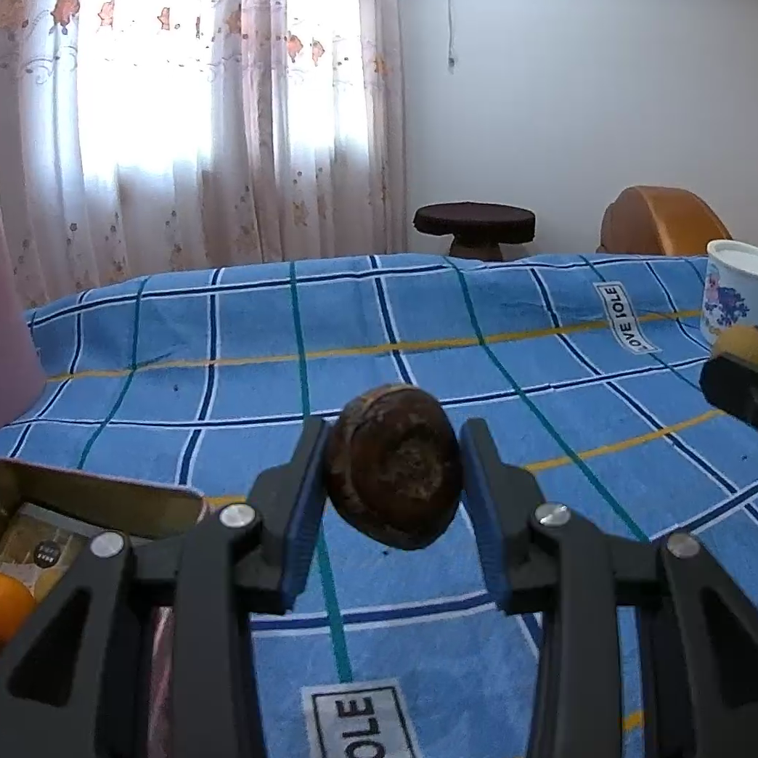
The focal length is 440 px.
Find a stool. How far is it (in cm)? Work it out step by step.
Location: (478, 227)
Opposite edges: (414, 226), (533, 235)
Span in the image = sqrt((533 - 414)**2 + (235 - 226)**2) = 119 px
Physical span ~ 58.1 cm
Depth = focal length * physical span / span in the image = 440 * 58.1 / 119 = 214.8 cm
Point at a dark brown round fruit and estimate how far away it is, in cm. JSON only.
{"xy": [393, 453], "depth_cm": 10.0}
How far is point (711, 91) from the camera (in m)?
1.752
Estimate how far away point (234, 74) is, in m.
1.160
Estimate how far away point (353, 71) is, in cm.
189.6
